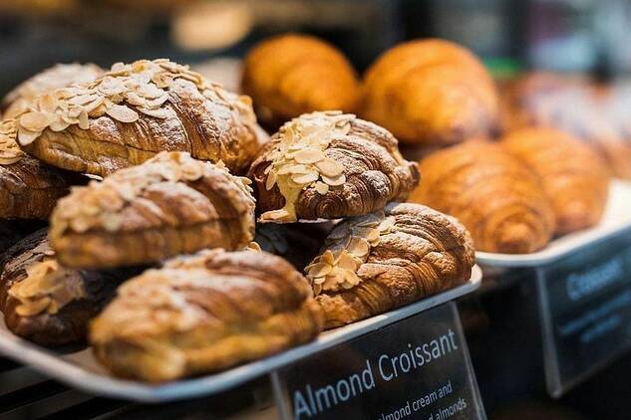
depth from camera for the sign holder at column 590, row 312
approximately 38.1 inches
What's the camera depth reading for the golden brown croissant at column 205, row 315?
approximately 26.3 inches
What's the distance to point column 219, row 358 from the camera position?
approximately 26.2 inches
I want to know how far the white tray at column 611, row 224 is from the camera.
approximately 40.9 inches
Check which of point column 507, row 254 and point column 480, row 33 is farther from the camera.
point column 480, row 33
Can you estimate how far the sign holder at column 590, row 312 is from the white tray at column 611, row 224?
approximately 4.1 inches
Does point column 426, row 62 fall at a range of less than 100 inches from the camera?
yes
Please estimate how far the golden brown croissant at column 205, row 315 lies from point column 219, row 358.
approximately 1.0 inches
